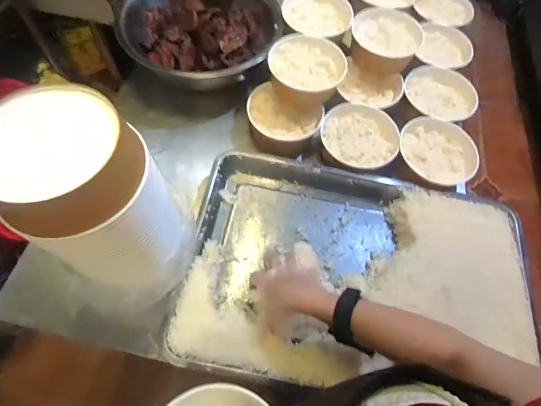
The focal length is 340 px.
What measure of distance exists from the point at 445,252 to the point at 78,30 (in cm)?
176.4

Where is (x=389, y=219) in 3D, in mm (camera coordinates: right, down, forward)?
(234, 32, 679)

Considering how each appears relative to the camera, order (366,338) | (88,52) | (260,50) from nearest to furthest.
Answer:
(366,338), (260,50), (88,52)

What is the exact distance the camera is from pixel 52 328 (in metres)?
0.553

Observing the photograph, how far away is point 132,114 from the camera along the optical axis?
2.584 feet

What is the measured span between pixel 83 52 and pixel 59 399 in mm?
1615

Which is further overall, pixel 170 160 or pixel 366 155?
pixel 170 160

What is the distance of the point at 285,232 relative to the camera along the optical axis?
664 millimetres

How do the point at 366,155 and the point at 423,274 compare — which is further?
the point at 366,155

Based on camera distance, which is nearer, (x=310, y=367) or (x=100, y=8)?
(x=310, y=367)

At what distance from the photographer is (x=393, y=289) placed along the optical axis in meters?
0.576

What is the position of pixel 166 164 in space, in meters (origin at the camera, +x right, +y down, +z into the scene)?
(-0.248, -0.093, 0.825)

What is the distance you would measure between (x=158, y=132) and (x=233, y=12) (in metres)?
0.323

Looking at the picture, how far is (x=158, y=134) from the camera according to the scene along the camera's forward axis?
81.3 cm

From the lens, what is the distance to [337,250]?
0.646m

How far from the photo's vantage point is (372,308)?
43.4 cm

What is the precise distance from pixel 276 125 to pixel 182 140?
250 millimetres

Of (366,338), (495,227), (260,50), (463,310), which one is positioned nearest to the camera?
(366,338)

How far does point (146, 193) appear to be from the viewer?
51.0 centimetres

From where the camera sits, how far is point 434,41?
891 millimetres

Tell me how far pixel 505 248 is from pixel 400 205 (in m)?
0.197

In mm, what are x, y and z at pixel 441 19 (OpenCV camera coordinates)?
(454, -485, 904)

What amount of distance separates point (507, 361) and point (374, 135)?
504mm
